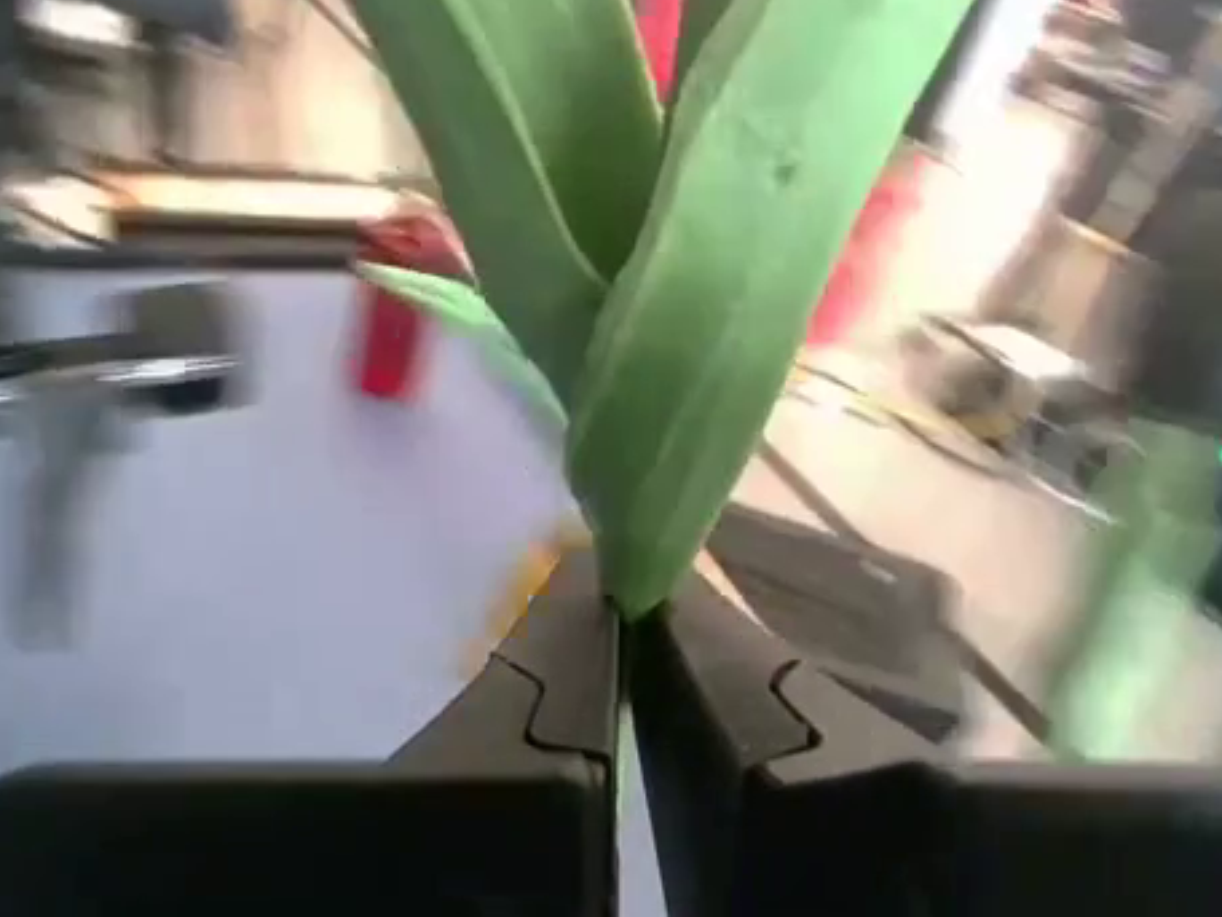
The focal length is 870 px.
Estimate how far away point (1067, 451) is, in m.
2.636
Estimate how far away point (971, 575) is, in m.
2.103
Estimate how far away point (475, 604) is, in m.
0.481
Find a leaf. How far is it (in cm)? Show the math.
Location: (824, 49)
Opposite edges: (652, 207), (821, 290)
Span in the image = sqrt((821 - 652)**2 + (290 - 207)**2) = 188 px
True span ~ 1.8 cm
Depth = focal length * true span / span in the image = 870 * 1.8 / 188 = 8.3 cm
